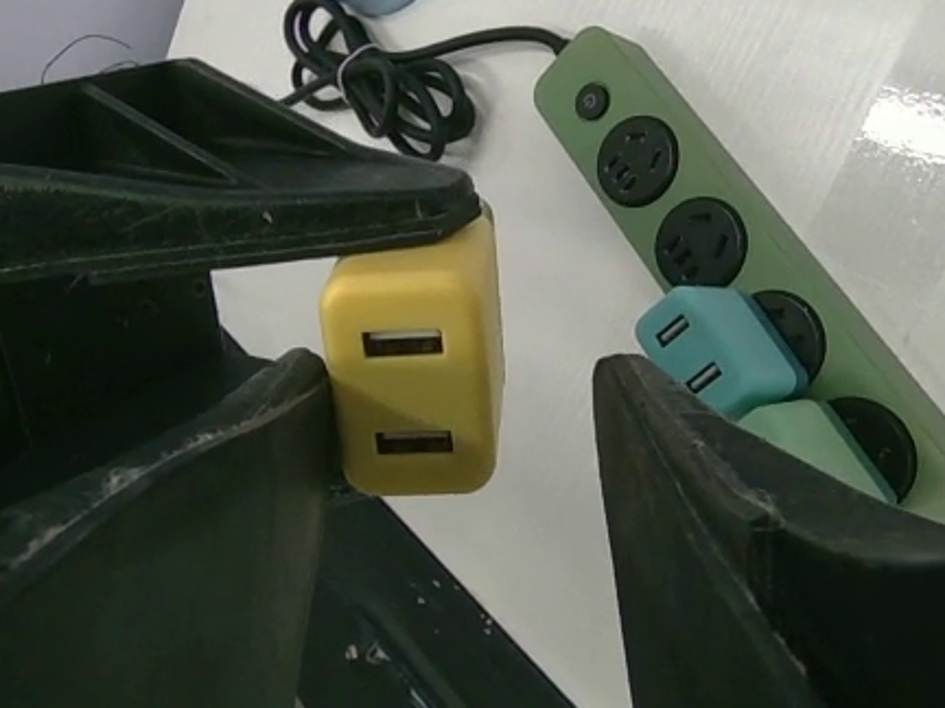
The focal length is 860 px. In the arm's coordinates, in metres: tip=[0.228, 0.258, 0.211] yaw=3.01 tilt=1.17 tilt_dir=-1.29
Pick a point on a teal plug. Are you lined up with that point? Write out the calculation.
Teal plug: at (707, 337)
Spot straight below the gripper: (465, 363)
Offset right in the image ≈ -0.023 m (measured parallel to the ground, though from here the point appears right of the landing spot)
Offset up in the image ≈ 0.010 m
Image right, in the arm's axes = (cos(yaw), sin(yaw)) = (cos(3.01), sin(3.01)) = (-0.991, 0.131)
Image up, in the arm's axes = (-sin(yaw), cos(yaw)) = (-0.131, -0.991)
Move = offset right × image right + offset up × image up = -0.023 × (-0.991, 0.131) + 0.010 × (-0.131, -0.991) = (0.021, -0.013) m
Target = tip + move = (0.228, 0.258) + (0.021, -0.013) = (0.249, 0.245) m
Length of the move = √(0.021² + (-0.013)²) = 0.025 m
Lined up (within 0.02 m)? 0.025 ≥ 0.02, so no
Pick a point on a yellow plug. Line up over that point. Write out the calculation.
Yellow plug: at (410, 317)
Spot straight below the gripper: (465, 363)
Offset right in the image ≈ 0.008 m (measured parallel to the ground, though from here the point appears left of the landing spot)
Offset up in the image ≈ 0.007 m
Image right, in the arm's axes = (cos(yaw), sin(yaw)) = (cos(3.01), sin(3.01)) = (-0.991, 0.131)
Image up, in the arm's axes = (-sin(yaw), cos(yaw)) = (-0.131, -0.991)
Move = offset right × image right + offset up × image up = 0.008 × (-0.991, 0.131) + 0.007 × (-0.131, -0.991) = (-0.009, -0.006) m
Target = tip + move = (0.228, 0.258) + (-0.009, -0.006) = (0.219, 0.252) m
Length of the move = √((-0.009)² + (-0.006)²) = 0.011 m
Lined up already (within 0.02 m)? 0.011 < 0.02, so yes
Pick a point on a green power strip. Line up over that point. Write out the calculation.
Green power strip: at (701, 228)
Spot straight below the gripper: (465, 363)
Offset right in the image ≈ -0.048 m (measured parallel to the ground, though from here the point appears right of the landing spot)
Offset up in the image ≈ 0.052 m
Image right, in the arm's axes = (cos(yaw), sin(yaw)) = (cos(3.01), sin(3.01)) = (-0.991, 0.131)
Image up, in the arm's axes = (-sin(yaw), cos(yaw)) = (-0.131, -0.991)
Move = offset right × image right + offset up × image up = -0.048 × (-0.991, 0.131) + 0.052 × (-0.131, -0.991) = (0.041, -0.058) m
Target = tip + move = (0.228, 0.258) + (0.041, -0.058) = (0.269, 0.200) m
Length of the move = √(0.041² + (-0.058)²) = 0.071 m
Lined up already (within 0.02 m)? 0.071 ≥ 0.02, so no
